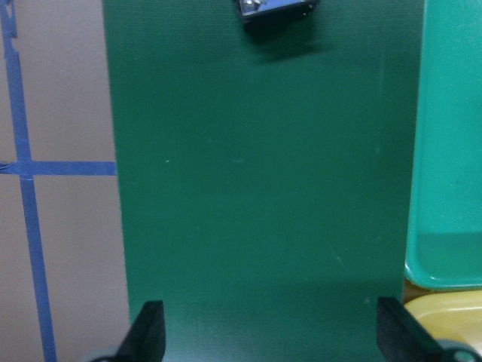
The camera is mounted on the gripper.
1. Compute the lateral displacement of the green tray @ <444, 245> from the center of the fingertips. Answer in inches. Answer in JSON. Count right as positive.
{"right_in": 5.3}
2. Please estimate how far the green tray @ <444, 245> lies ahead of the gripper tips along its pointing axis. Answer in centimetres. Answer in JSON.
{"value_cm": 9.4}
